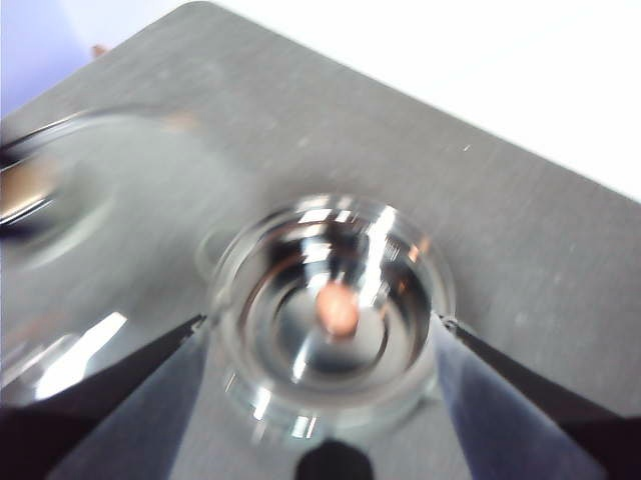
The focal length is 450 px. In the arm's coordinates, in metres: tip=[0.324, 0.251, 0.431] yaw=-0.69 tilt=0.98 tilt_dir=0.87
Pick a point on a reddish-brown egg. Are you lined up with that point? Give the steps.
Reddish-brown egg: pixel (338, 309)
Where the gripper would land if it went straight down: below the image
Offset right in the image: about 0.022 m
Offset up in the image: about 0.167 m
Image right, in the arm's axes = (cos(yaw), sin(yaw)) = (cos(-0.69), sin(-0.69)) = (0.771, -0.637)
Image up, in the arm's axes = (-sin(yaw), cos(yaw)) = (0.637, 0.771)
Move = offset right * image right + offset up * image up = 0.022 * (0.771, -0.637) + 0.167 * (0.637, 0.771) = (0.123, 0.115) m
Target = tip + move = (0.324, 0.251) + (0.123, 0.115) = (0.447, 0.366) m
Length of the move = sqrt(0.123^2 + 0.115^2) = 0.168 m
Lined up (within 0.02 m)? 0.168 >= 0.02, so no
